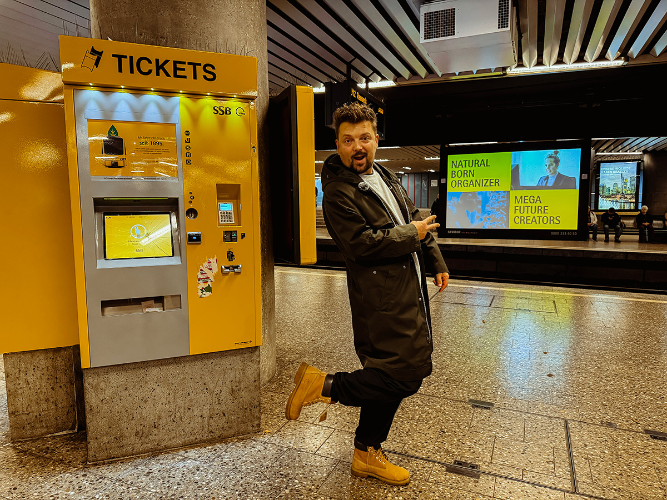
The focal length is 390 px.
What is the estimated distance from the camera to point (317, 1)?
19.7ft

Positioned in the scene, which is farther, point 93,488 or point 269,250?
point 269,250

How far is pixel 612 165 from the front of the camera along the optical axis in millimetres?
17547

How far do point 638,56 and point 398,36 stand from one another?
4.85 meters

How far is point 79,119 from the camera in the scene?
194cm

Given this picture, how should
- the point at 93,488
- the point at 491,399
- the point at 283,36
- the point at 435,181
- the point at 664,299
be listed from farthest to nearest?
1. the point at 435,181
2. the point at 283,36
3. the point at 664,299
4. the point at 491,399
5. the point at 93,488

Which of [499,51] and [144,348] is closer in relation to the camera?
[144,348]

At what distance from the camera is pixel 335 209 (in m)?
1.71

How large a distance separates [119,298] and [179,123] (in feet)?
3.21

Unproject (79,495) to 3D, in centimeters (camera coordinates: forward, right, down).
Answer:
(183, -118, 114)

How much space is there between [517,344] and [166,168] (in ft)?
11.6

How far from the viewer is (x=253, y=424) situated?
7.77ft

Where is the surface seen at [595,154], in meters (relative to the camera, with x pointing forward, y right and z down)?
(15.88, 10.53, -3.84)

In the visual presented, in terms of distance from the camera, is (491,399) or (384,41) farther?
(384,41)

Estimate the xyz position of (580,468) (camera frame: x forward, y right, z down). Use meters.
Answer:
(2.03, 1.27, 1.13)

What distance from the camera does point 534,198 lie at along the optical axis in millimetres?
10492

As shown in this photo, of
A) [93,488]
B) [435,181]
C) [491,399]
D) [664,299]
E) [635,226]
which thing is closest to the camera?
[93,488]

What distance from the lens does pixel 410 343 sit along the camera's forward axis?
1.67 meters

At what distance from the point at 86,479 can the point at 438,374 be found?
2431 millimetres

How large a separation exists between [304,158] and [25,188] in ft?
5.23

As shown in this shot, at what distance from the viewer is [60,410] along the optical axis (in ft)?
7.84

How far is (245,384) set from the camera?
235 centimetres

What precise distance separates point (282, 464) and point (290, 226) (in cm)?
145
